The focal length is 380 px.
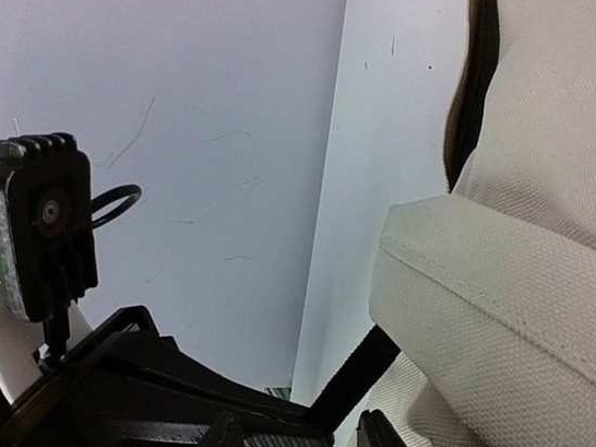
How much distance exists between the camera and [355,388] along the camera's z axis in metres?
0.100

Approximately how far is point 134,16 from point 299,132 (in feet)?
0.980

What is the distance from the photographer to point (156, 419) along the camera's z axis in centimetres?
9.4

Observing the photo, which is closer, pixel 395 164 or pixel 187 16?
pixel 395 164

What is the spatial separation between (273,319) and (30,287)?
49.2 cm

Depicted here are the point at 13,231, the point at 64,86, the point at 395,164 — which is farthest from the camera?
the point at 64,86

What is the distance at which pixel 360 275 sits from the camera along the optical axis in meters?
0.406

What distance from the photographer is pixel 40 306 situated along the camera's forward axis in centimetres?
9.4

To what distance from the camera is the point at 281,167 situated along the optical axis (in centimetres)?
53.7

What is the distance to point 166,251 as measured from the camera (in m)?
0.503

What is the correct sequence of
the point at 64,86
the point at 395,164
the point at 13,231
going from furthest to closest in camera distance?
the point at 64,86
the point at 395,164
the point at 13,231

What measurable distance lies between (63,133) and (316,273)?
0.450 metres

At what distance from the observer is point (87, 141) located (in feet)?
1.477

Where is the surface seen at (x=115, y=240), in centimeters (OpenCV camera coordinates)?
(-25.3, 2.3, 47.9)

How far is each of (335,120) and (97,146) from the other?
332mm

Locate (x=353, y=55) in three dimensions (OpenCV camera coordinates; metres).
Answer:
(0.074, -0.230, 0.478)

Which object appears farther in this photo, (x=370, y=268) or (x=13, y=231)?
(x=370, y=268)

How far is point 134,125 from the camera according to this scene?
46.8 cm

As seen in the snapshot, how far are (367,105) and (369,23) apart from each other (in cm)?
12.0

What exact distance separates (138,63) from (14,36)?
205 millimetres

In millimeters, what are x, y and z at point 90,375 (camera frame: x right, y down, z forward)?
(-68, 49, 103)

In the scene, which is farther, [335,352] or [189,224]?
[189,224]

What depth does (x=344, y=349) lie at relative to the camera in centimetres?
42.1
